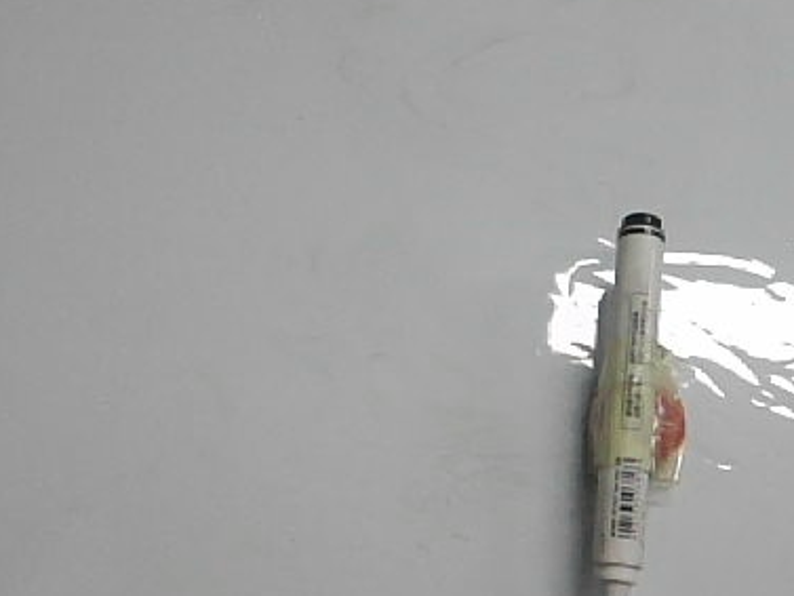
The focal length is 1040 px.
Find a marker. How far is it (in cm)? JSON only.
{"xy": [626, 319], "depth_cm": 31.4}
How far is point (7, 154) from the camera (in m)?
0.345
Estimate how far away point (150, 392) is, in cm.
32.0
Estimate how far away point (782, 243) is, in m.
0.359
